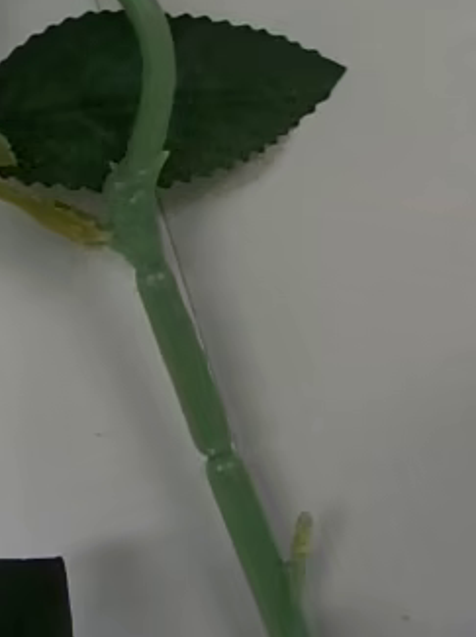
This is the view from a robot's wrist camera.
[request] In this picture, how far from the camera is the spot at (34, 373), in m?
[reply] 0.126
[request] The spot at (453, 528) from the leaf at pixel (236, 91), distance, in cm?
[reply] 8.2
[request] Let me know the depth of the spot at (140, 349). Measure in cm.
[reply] 12.7
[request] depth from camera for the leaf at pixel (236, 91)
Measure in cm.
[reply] 12.1
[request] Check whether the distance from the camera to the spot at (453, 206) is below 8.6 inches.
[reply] yes
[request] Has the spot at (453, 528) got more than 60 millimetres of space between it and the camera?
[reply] yes
